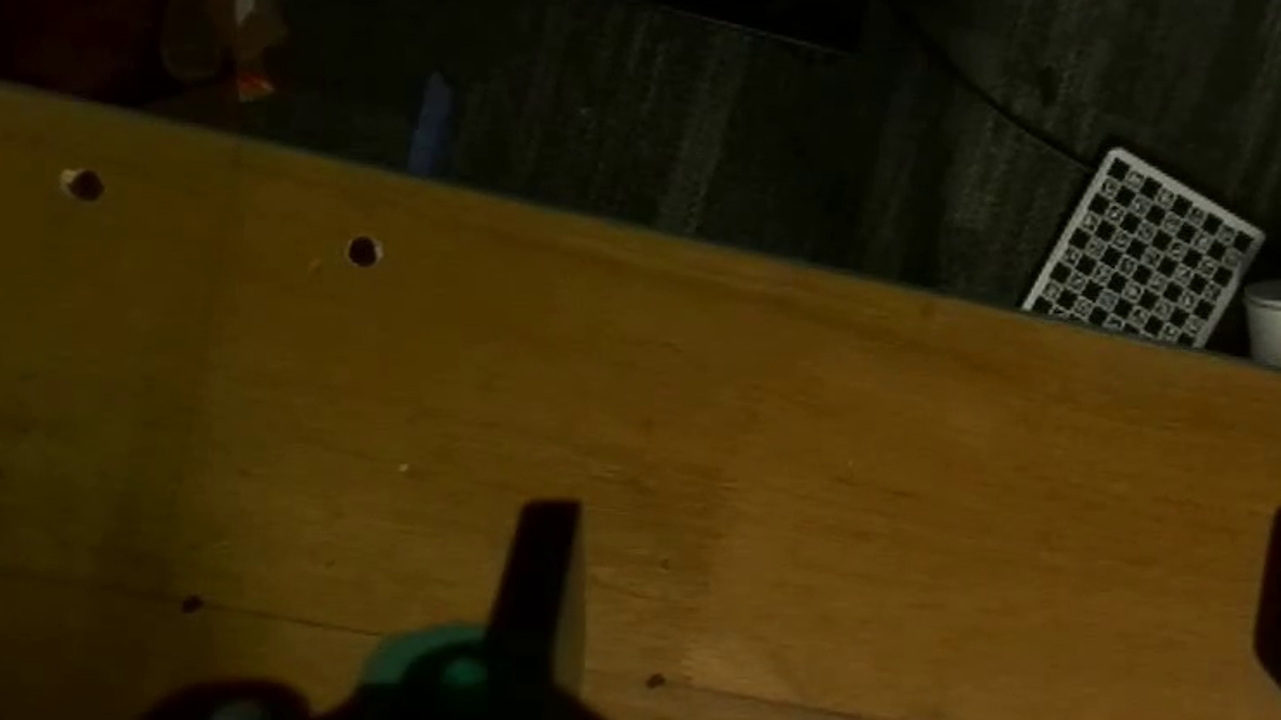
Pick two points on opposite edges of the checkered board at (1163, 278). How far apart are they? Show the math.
Real size ≈ 21.5 cm
Edges: (1064, 224), (1226, 313)
Apparent size = √((1226 − 1064)² + (313 − 224)²) = 185 px
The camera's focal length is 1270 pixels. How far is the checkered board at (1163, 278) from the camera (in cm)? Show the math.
Depth = focal length × real size ÷ apparent size = 1270 × 21.5 ÷ 185 = 147.6 cm
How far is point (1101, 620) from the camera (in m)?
0.430
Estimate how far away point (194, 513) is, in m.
0.391
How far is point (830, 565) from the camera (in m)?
0.415
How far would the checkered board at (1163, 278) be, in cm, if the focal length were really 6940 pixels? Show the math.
Depth = focal length × real size ÷ apparent size = 6940 × 21.5 ÷ 185 = 806.5 cm
